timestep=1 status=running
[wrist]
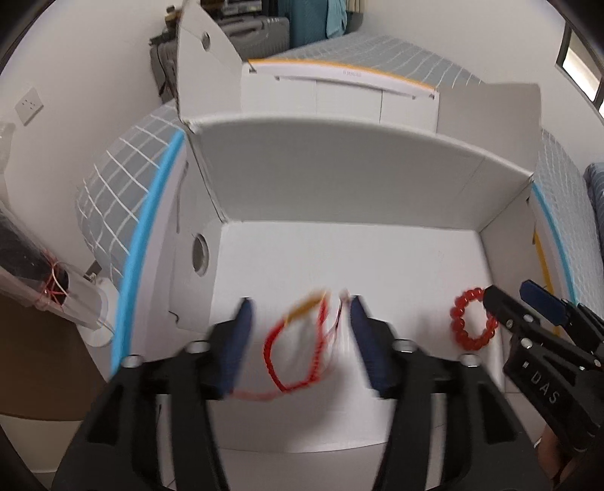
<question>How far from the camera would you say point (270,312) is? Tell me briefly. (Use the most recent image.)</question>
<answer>19.4 cm from the camera.</answer>
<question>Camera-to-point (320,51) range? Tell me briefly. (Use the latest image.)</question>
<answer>About 56.6 cm.</answer>
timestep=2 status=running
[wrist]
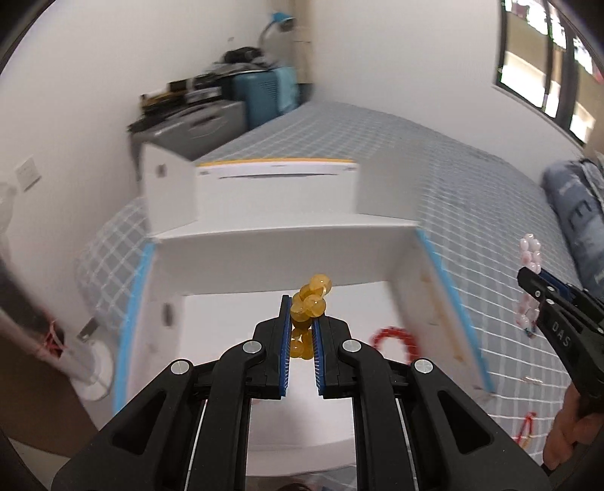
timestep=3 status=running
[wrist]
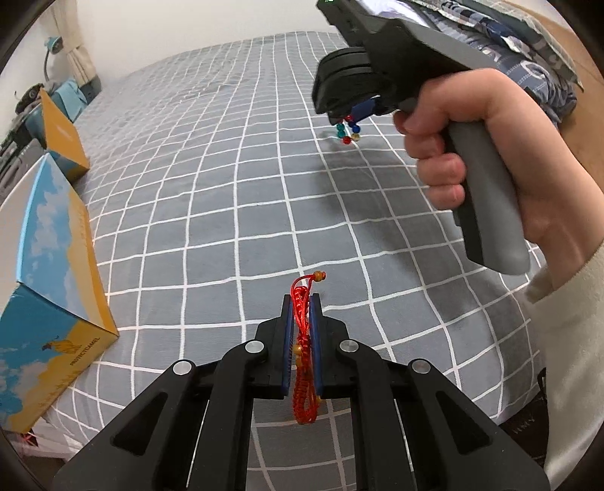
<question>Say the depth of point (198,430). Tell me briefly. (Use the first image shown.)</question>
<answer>Roughly 4.0 cm from the viewpoint.</answer>
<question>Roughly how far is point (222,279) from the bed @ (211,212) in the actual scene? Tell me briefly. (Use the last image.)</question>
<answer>Best guess: 7.4 cm.</answer>
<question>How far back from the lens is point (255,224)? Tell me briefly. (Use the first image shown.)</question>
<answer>Close to 23.0 cm.</answer>
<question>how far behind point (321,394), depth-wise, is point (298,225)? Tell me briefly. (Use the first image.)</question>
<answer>6.9 cm, approximately.</answer>
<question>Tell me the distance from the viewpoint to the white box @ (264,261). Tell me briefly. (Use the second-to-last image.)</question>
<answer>Close to 28.5 cm.</answer>
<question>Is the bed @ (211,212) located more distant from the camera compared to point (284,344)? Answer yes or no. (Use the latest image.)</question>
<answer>yes</answer>
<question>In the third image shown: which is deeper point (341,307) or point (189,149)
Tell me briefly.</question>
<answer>point (189,149)</answer>
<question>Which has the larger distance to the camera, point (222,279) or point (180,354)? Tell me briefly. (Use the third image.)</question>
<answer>Point (222,279) sits farther back.</answer>
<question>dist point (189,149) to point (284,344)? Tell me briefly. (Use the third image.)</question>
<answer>Estimated: 31.4 cm.</answer>
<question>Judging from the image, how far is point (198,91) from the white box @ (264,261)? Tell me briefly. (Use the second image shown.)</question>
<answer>About 82.6 cm apart.</answer>
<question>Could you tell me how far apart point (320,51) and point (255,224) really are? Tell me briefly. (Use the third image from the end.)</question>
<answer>About 72.4 cm, straight-line.</answer>
